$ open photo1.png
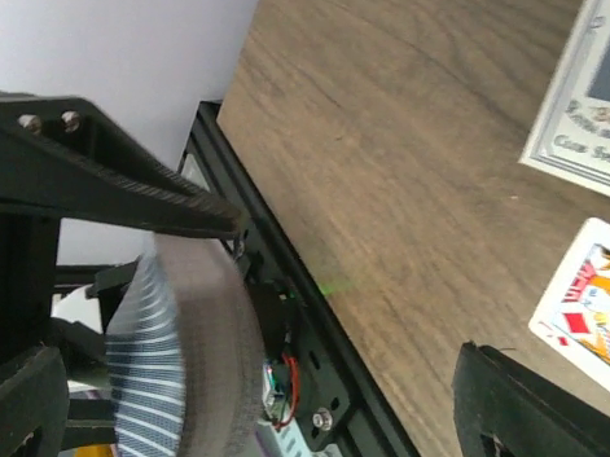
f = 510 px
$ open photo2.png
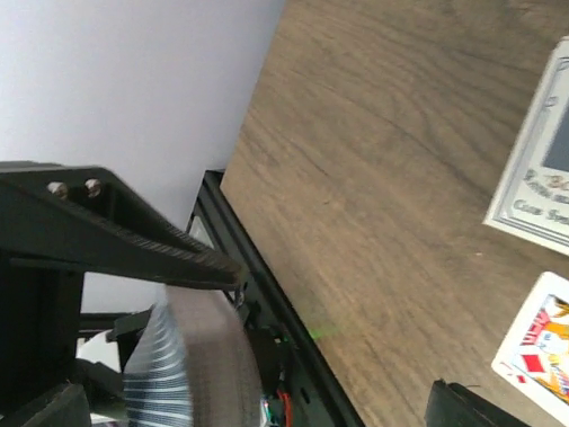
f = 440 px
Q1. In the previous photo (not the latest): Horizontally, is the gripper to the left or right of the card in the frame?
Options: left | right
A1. left

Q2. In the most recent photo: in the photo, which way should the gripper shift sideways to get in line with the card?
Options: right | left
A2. right

